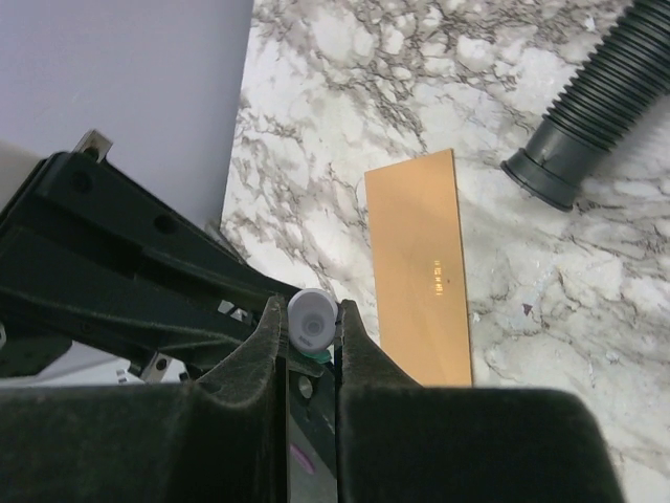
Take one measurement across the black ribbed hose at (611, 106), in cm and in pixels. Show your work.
Physical size ≈ 4.1 cm
Edge pixels: (574, 76), (632, 123)
Size in the image = √((632 − 574)² + (123 − 76)²) = 75 px
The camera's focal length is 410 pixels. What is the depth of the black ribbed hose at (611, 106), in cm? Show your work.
Depth = focal length × physical size ÷ size in the image = 410 × 4.1 ÷ 75 = 22.4 cm
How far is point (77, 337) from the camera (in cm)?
16.9
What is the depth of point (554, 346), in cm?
29.9
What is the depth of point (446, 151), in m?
0.352
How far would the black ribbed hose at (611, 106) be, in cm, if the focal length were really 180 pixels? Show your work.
Depth = focal length × physical size ÷ size in the image = 180 × 4.1 ÷ 75 = 9.8 cm
